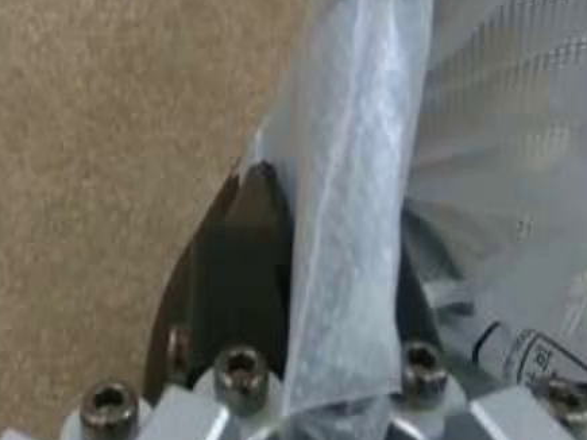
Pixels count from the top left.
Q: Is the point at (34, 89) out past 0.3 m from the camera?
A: yes
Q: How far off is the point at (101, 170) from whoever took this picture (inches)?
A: 15.6 in
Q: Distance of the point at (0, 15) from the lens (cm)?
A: 40.1 cm
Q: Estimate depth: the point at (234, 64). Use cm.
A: 44.9 cm
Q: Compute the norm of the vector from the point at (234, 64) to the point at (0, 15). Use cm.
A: 15.5 cm
